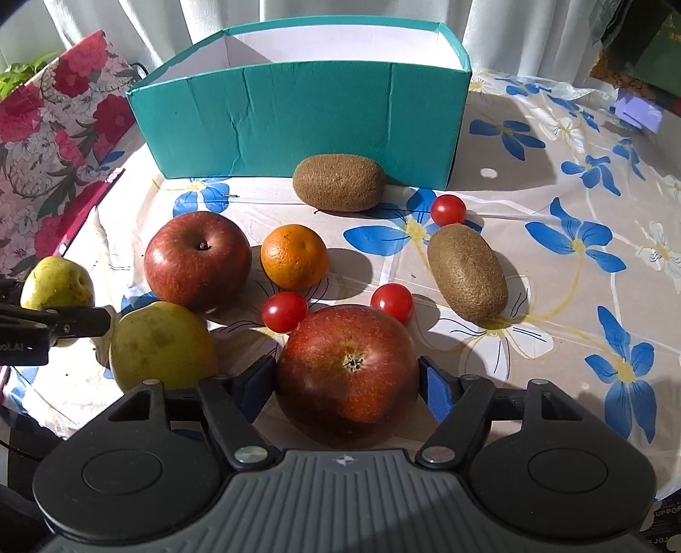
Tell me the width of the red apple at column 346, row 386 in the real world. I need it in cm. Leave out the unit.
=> 5.5
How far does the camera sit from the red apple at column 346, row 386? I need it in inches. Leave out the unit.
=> 4.2
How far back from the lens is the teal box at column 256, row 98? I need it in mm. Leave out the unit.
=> 200
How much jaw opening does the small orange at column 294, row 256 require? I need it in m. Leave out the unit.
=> 0.040
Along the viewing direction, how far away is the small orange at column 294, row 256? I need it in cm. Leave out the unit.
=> 17.9
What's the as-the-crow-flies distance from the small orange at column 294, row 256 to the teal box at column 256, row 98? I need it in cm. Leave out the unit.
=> 12.9
